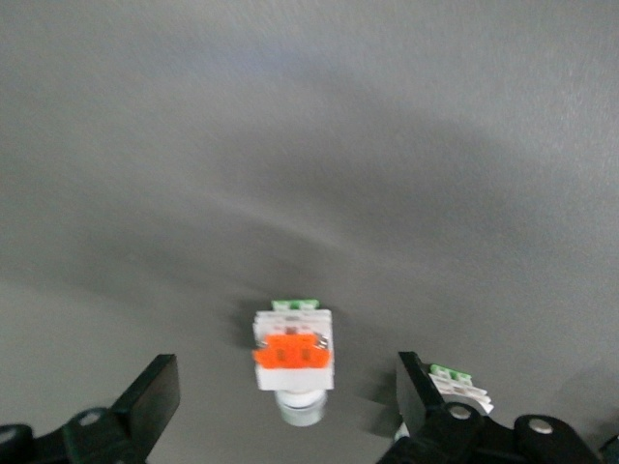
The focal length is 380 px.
Prompt: Can you tell how far pixel (570, 217) is from the camera (inches)? Format: JSON
Response: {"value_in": 6.7}

Prompt: Can you tell how far pixel (583, 334) is from the camera (inches)? Format: JSON
Response: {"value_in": 7.8}

Prompt: Can you tell how far pixel (376, 299) is from the camera (inches)? Format: JSON
Response: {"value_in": 7.7}

Prompt: Can you tell how far pixel (166, 267) is from the camera (inches)? Format: JSON
Response: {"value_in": 7.6}

